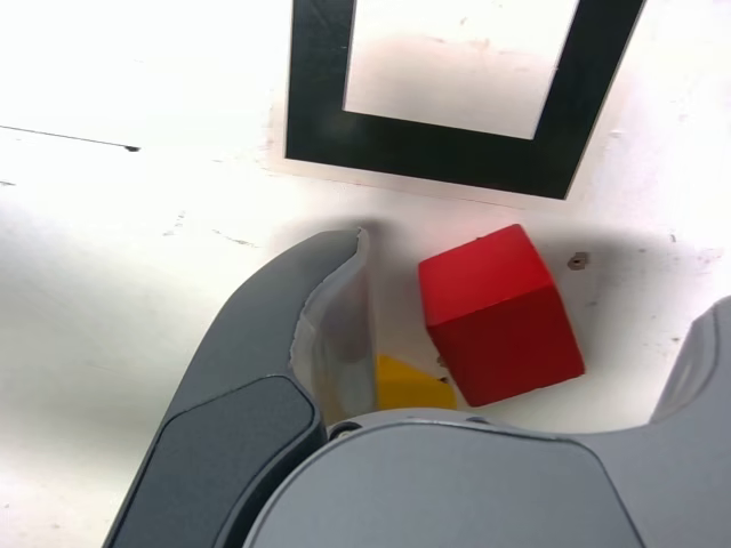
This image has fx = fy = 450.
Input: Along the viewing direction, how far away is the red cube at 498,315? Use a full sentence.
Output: From where the picture was taken, the red cube at 498,315 is about 13.0cm away.
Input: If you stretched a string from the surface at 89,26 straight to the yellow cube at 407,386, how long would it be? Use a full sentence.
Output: The direct distance between the surface at 89,26 and the yellow cube at 407,386 works out to 17.1cm.
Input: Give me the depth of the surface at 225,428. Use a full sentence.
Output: The image puts the surface at 225,428 at a depth of 6.9cm.
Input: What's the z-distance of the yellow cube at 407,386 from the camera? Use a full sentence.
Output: The z-distance from the camera to the yellow cube at 407,386 is 19.4cm.
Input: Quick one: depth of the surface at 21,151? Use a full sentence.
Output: From where the picture was taken, the surface at 21,151 is about 15.3cm away.
